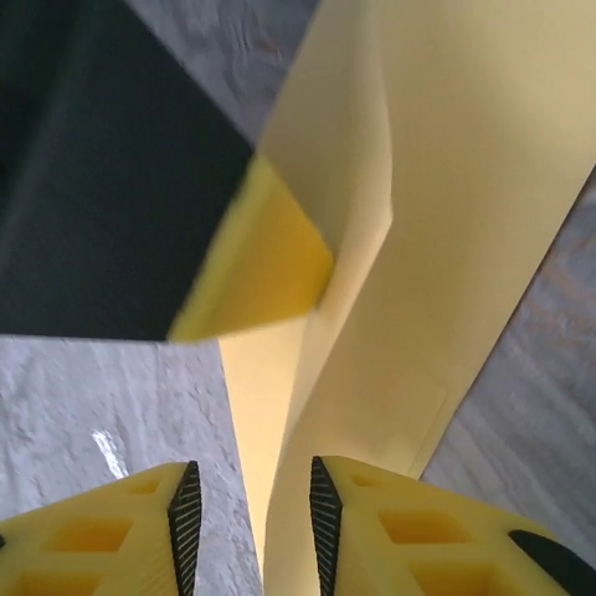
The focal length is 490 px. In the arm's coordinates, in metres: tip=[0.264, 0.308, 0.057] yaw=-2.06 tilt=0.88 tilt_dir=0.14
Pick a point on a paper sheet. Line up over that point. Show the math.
Paper sheet: at (503, 96)
Going straight down, the gripper lands at: (352, 460)
Gap right in the image: about 0.048 m
Gap up in the image: about 0.088 m
Image right, in the arm's axes = (cos(yaw), sin(yaw)) = (cos(-2.06), sin(-2.06)) = (-0.470, -0.883)
Image up, in the arm's axes = (-sin(yaw), cos(yaw)) = (0.883, -0.470)
Move = gap right * image right + gap up * image up = 0.048 * (-0.470, -0.883) + 0.088 * (0.883, -0.470) = (0.055, -0.084) m
Target = tip + move = (0.264, 0.308) + (0.055, -0.084) = (0.319, 0.224) m
Distance to move = sqrt(0.055^2 + (-0.084)^2) = 0.100 m
Lined up before the move (within 0.02 m)? 0.100 >= 0.02, so no
